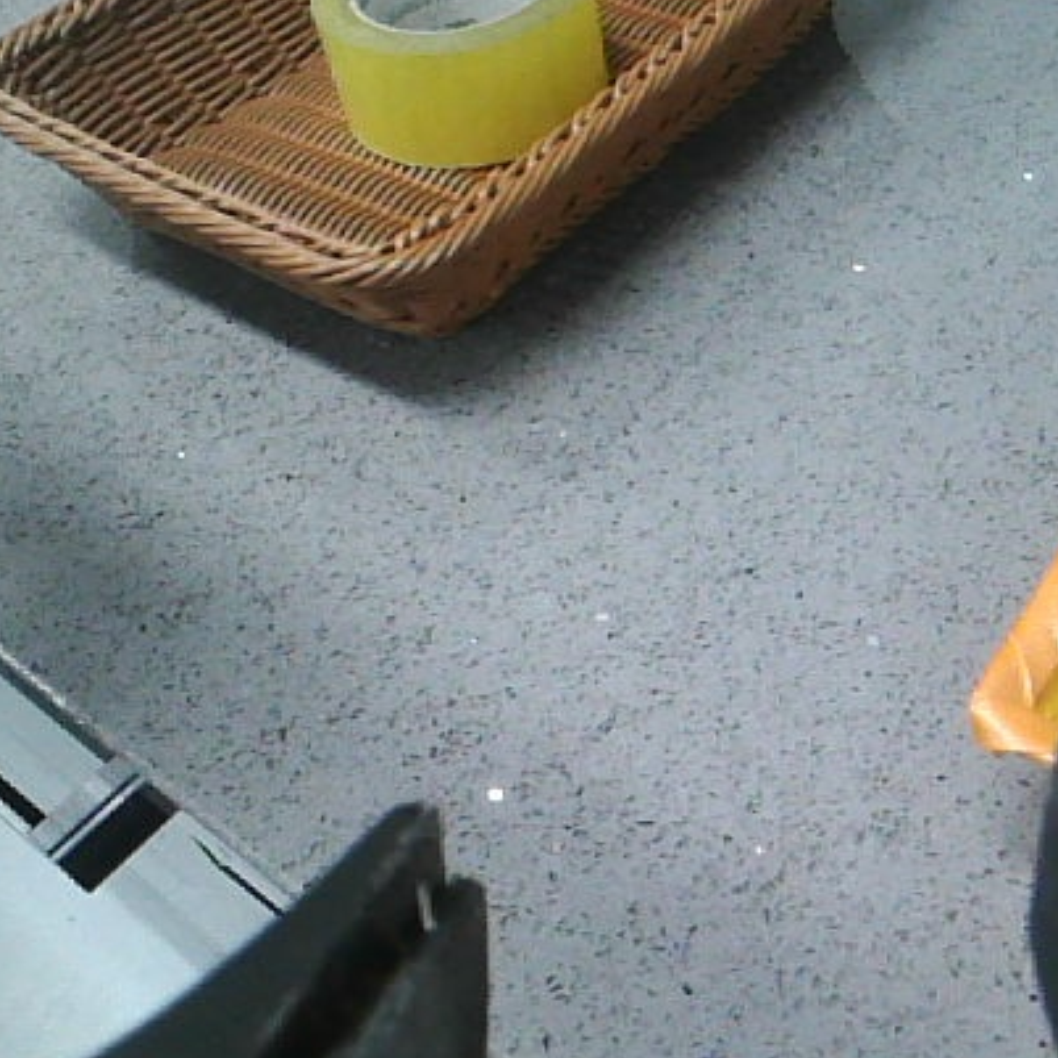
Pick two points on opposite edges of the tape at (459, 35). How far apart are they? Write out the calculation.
Actual size ≈ 10.5 cm
Opposite edges: (325, 48), (601, 48)
Apparent size = 601 - 325 = 276 px
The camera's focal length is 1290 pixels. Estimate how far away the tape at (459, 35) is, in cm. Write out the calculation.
Distance from the camera = focal length * actual size / apparent size = 1290 * 10.5 / 276 = 49.1 cm
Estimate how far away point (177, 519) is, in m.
0.424
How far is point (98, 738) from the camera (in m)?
0.371
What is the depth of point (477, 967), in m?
0.115
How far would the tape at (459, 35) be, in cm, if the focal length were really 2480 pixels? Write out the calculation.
Distance from the camera = focal length * actual size / apparent size = 2480 * 10.5 / 276 = 94.3 cm
